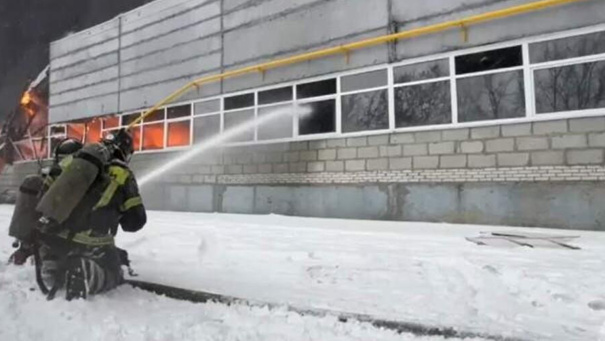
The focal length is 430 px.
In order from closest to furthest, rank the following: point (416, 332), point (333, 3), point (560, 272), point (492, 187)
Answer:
point (416, 332) < point (560, 272) < point (492, 187) < point (333, 3)

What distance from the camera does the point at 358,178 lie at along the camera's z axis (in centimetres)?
1003

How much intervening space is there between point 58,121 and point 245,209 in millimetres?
10670

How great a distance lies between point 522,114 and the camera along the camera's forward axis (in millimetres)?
8576

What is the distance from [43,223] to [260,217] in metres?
7.23

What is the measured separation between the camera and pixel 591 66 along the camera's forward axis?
8.10m

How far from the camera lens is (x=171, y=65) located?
13.7m

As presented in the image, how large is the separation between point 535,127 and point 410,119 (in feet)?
7.68

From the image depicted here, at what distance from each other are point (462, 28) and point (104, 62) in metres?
12.5

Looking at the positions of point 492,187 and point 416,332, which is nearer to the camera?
point 416,332

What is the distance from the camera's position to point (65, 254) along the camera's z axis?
3.26 meters

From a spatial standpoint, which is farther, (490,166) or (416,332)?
(490,166)

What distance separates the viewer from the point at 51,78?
17.5 metres

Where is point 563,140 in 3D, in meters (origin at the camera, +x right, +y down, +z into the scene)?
(4.56, -0.54, 8.08)

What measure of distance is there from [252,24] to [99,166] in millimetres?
9755

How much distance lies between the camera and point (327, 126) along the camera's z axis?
10.7 meters

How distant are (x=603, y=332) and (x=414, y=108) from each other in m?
7.21

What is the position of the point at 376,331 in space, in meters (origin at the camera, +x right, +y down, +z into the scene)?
(0.46, 1.00, 2.79)

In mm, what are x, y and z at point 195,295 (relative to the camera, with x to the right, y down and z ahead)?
(-868, 1006, 3465)

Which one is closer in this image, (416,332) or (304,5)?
(416,332)

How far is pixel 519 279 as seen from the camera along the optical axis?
13.2ft

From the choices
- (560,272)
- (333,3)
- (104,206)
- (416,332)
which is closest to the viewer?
(416,332)

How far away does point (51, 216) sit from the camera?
3059mm
